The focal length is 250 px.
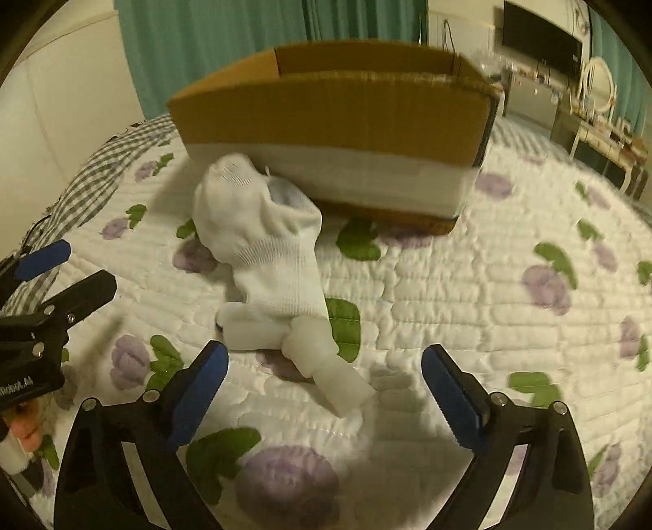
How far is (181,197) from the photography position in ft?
0.737

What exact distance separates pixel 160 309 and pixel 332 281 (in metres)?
0.128

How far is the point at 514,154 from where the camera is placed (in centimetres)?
21.3

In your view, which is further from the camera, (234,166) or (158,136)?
(158,136)

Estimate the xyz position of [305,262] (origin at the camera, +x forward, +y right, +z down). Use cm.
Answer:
(14.1, -1.1, -0.6)

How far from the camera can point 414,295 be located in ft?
0.474

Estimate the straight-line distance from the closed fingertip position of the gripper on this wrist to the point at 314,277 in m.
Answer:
0.038

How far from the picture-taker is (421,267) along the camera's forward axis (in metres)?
0.154

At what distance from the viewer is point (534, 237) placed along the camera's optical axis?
5.75 inches

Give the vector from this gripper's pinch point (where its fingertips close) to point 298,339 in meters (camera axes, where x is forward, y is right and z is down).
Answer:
(-0.005, -0.015, -0.003)

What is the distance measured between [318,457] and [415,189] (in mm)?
151

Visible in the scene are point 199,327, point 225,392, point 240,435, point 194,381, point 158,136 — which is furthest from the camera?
point 158,136

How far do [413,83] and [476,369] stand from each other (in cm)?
14.5

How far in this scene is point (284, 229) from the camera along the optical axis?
135 mm

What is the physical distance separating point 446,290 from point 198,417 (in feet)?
0.478

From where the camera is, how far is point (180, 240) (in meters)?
0.195

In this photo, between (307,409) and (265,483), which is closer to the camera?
(265,483)

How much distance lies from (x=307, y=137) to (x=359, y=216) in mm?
72

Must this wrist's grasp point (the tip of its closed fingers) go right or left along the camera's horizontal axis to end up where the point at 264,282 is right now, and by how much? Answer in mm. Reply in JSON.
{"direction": "left", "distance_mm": 35}

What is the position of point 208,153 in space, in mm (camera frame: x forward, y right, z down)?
(153, -85, -87)

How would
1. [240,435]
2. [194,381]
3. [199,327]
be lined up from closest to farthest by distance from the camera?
[194,381], [240,435], [199,327]

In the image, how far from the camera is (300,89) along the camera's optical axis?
3.98 inches

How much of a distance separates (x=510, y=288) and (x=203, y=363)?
6.93 inches

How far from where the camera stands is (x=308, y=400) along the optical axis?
114 mm

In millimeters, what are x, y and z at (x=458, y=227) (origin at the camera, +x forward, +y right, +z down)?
(167, 100, -34)

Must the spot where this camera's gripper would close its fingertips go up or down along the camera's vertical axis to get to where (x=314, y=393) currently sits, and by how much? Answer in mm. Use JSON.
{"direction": "down", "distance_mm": 24}

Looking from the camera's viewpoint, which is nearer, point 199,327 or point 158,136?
point 199,327
